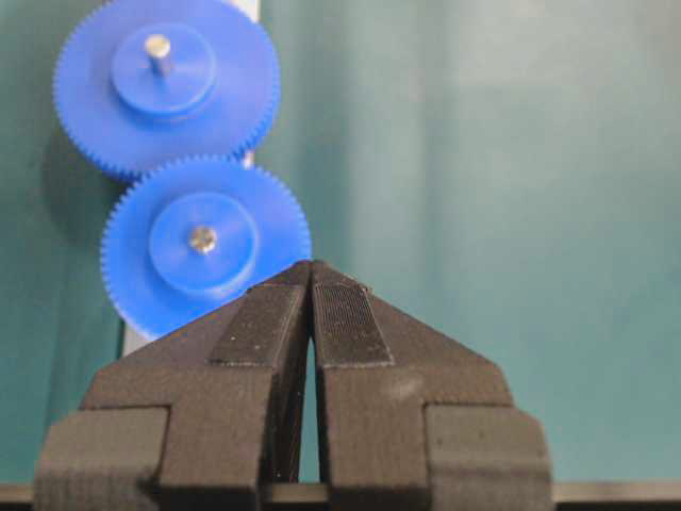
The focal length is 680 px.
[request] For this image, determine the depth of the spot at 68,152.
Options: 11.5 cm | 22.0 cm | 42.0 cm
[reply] 42.0 cm
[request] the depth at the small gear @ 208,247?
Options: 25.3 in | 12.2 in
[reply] 12.2 in
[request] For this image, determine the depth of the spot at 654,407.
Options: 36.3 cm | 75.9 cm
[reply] 36.3 cm
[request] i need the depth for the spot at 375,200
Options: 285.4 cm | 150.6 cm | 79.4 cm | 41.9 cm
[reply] 41.9 cm
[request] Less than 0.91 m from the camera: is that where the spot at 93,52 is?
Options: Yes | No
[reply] Yes
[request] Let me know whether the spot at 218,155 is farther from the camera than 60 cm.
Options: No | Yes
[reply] No
